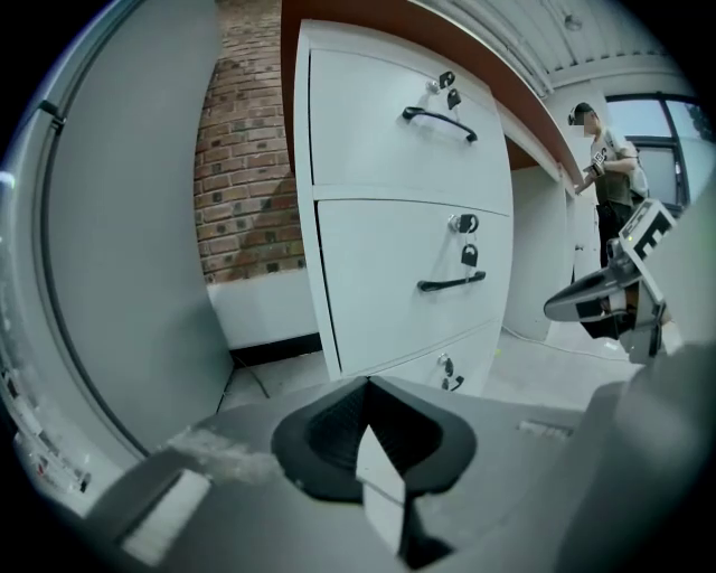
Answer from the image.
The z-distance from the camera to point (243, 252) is 54.7 cm.
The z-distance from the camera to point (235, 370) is 54.3 cm.
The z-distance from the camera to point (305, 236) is 12.8 cm.
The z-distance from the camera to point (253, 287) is 55.8 cm.
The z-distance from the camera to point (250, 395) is 43.7 cm.
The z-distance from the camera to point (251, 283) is 55.6 cm.
